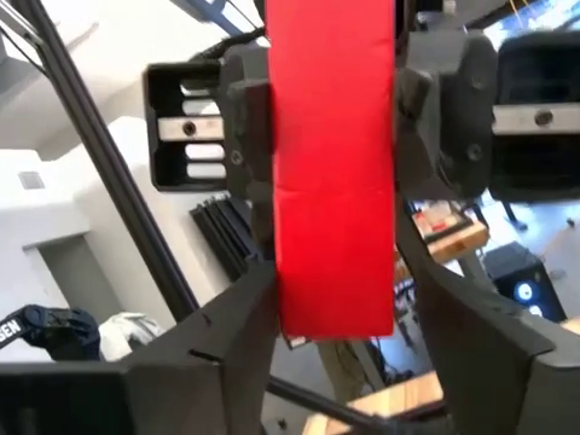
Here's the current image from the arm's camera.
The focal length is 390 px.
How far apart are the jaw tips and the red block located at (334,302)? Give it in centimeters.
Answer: 1.1 centimeters
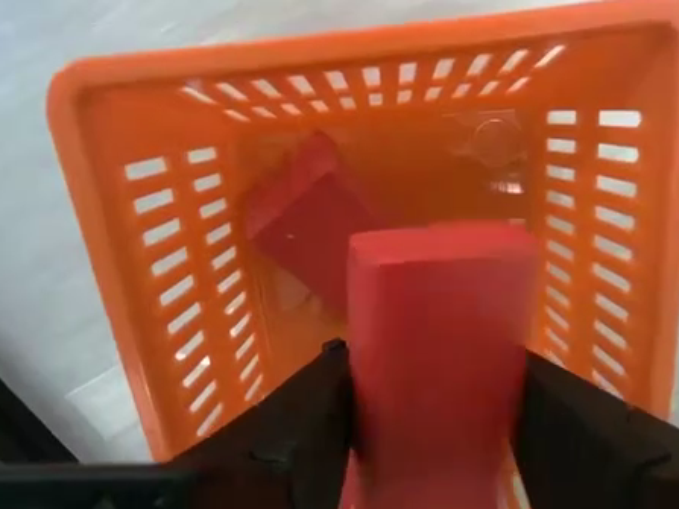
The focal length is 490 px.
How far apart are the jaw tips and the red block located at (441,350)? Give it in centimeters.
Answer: 3.2 centimeters
